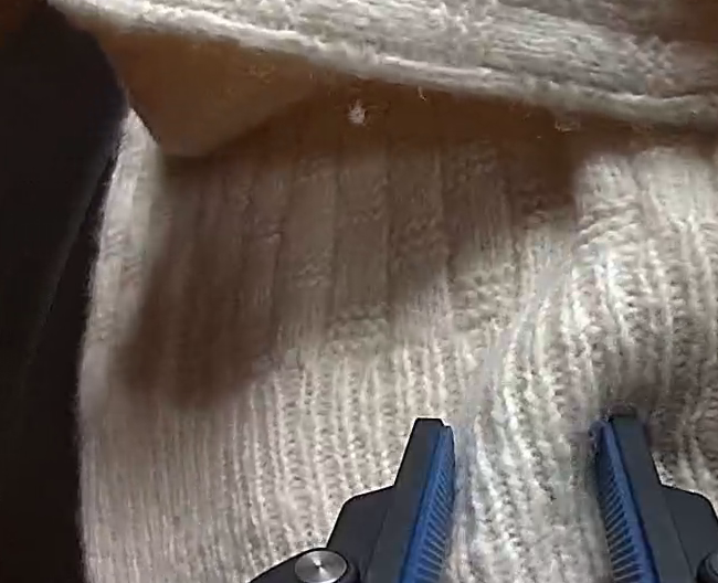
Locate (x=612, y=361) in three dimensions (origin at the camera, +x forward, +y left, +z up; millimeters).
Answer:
(111, -43, -13)

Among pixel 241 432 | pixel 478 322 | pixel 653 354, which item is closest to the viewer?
pixel 653 354

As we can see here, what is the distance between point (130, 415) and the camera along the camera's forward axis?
0.183 meters

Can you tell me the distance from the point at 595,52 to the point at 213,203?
119 millimetres

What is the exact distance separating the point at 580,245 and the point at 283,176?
0.092 meters

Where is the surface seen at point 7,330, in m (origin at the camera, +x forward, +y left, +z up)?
(0.374, 0.217, -0.026)

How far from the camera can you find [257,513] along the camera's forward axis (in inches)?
5.58

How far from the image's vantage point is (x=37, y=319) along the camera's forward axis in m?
0.342

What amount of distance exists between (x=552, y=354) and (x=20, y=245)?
0.401m

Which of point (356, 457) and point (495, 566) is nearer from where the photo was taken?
point (495, 566)

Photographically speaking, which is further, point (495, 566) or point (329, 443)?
point (329, 443)

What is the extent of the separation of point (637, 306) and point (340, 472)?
6.7 cm

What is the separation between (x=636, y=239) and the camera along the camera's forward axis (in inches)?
4.50

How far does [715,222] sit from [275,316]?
10.3 cm

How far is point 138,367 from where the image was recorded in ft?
0.616

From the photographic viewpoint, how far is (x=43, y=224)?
39.7 cm

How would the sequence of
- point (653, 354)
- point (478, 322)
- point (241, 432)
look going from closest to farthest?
point (653, 354)
point (478, 322)
point (241, 432)

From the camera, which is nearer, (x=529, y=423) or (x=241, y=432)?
(x=529, y=423)

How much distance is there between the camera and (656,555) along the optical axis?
0.251 ft

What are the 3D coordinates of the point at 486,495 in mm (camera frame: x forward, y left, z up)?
(116, -22, -37)

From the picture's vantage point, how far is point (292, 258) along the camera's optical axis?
0.171m

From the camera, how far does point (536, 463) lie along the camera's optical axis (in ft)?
0.376

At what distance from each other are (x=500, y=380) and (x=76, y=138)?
15.28 inches
